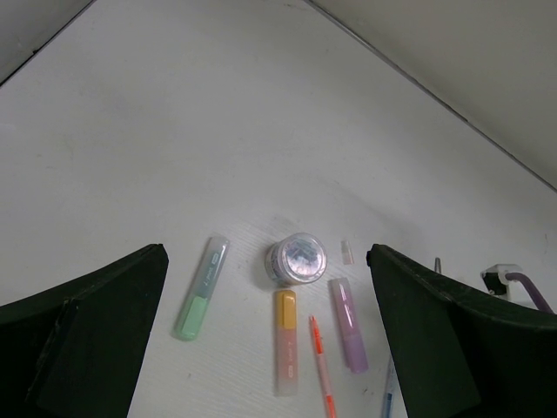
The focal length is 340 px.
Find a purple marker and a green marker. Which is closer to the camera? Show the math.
Purple marker: pixel (352, 343), depth ≈ 42.4 cm
Green marker: pixel (188, 326), depth ≈ 36.0 cm
Compare the depths: 36.0 < 42.4
Closer to the camera: green marker
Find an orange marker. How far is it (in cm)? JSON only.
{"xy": [322, 363], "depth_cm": 41.2}
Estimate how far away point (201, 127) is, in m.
0.44
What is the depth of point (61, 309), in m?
0.08
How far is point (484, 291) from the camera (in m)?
0.55
